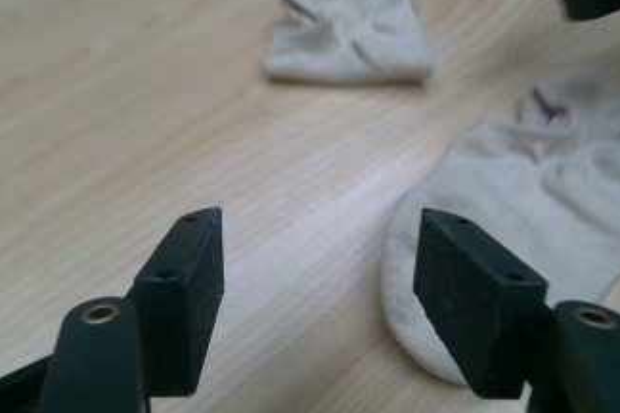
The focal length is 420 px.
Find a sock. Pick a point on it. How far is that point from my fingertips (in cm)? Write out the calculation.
Where the fingertips would meet: at (319, 240), depth ≈ 11.2 cm
Sock: at (353, 41), depth ≈ 21.3 cm
Ahead = object depth - fingertip depth = 21.3 - 11.2 = 10.1 cm
Right of the fingertips ≈ 2.7 cm
Down from the fingertips ≈ -9.7 cm
Distance = √(ahead² + right² + down²) = √(10.1² + 2.7² + (-9.7)²) = 14.3 cm
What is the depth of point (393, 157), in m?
0.19
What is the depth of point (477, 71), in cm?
22.4
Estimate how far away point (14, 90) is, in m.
0.23
